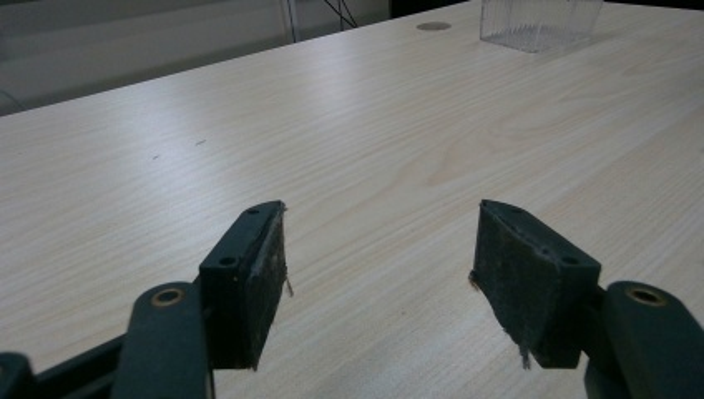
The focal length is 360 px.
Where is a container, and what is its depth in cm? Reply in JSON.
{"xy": [528, 25], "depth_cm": 36.8}
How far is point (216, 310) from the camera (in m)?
0.070
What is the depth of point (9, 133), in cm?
31.5
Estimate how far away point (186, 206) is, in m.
0.211
